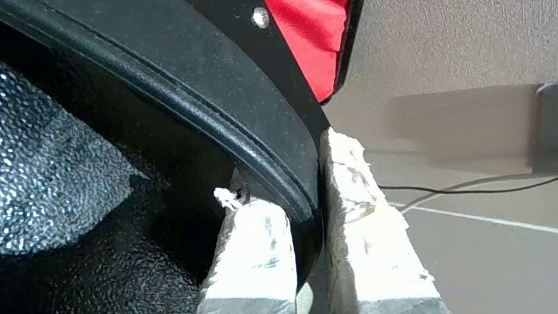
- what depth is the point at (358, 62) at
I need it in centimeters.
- Approximately 36 centimeters.
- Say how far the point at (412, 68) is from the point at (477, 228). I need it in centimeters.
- Approximately 41 centimeters.
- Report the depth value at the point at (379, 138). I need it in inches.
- Approximately 19 inches.
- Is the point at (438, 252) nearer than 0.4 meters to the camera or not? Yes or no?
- No.
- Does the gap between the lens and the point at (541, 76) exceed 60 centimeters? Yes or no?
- No.
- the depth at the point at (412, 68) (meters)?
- Approximately 0.35 meters.
